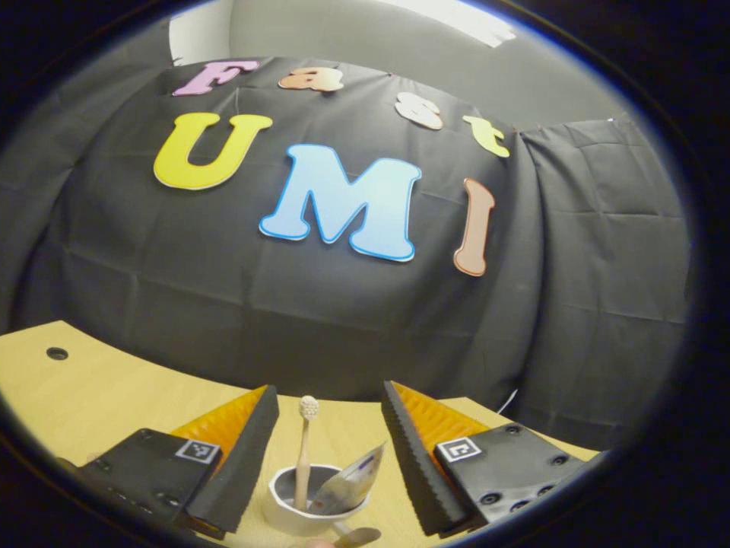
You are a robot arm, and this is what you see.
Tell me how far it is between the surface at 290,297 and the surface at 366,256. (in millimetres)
233
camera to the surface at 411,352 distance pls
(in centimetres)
66.8
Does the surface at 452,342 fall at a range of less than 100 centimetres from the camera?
yes
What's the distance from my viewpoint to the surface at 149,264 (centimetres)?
46.0
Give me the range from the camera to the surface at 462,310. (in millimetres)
723
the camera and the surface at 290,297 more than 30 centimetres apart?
yes
